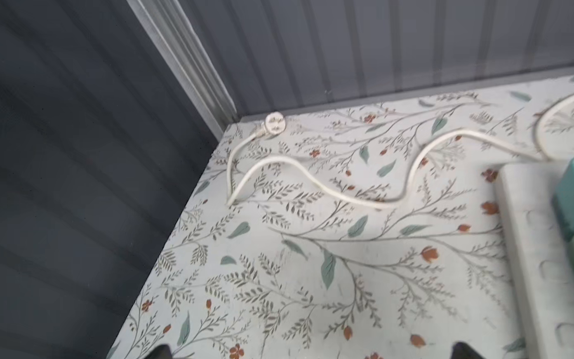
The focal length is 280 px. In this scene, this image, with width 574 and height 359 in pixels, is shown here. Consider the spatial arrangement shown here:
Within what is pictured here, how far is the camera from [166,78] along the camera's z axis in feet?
1.52

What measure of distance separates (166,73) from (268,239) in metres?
0.31

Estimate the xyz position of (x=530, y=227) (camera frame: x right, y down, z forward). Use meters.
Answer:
(0.192, 0.036, 0.201)

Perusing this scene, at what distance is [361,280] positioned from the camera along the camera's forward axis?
0.26 metres

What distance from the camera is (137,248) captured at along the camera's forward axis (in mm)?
399

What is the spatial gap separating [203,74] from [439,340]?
48.4cm

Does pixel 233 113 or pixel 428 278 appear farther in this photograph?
pixel 233 113

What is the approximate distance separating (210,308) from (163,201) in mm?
203

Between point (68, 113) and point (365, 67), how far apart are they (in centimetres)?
39.2

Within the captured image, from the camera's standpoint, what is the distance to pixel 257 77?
0.50m

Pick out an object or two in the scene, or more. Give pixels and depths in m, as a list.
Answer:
- long white power strip [526, 253]: 0.191 m

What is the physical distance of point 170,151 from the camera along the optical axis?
1.513 ft

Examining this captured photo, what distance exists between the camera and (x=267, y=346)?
0.25 meters

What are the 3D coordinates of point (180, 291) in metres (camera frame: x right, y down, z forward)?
(-0.122, 0.123, 0.326)

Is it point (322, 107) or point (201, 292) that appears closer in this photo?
point (201, 292)

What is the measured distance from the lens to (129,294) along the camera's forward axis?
1.245 feet

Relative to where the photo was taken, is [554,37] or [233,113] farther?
[233,113]

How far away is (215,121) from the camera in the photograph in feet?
1.77
